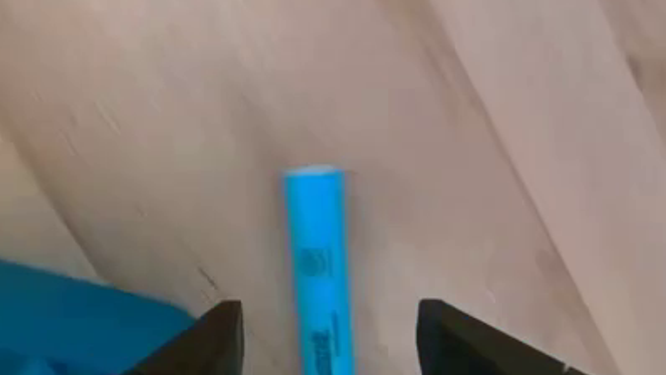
**Question:** From the camera, how far is the spot at pixel (221, 275)?
(a) 18.2 centimeters (b) 8.7 centimeters (c) 4.2 centimeters
**Answer:** a

**Question:** What's the as-the-crow-flies distance from the spot at pixel (81, 290) to the spot at pixel (263, 188)?
(a) 3.5 centimeters (b) 6.8 centimeters
**Answer:** b

**Question:** i need the depth for the spot at pixel (263, 188)
(a) 18.0 centimeters (b) 9.7 centimeters
**Answer:** a

**Question:** What's the range from the camera to the spot at pixel (228, 86)?
(a) 17.6 centimeters (b) 35.8 centimeters (c) 73.0 centimeters (d) 148.7 centimeters
**Answer:** a

**Question:** Tell me how far it is between the spot at pixel (178, 298) and the spot at pixel (228, 86).
(a) 3.2 centimeters (b) 2.1 centimeters (c) 4.9 centimeters (d) 7.4 centimeters
**Answer:** d

**Question:** Along the viewing direction, how far away is the spot at pixel (81, 290)?
(a) 31.7 centimeters (b) 16.6 centimeters
**Answer:** b

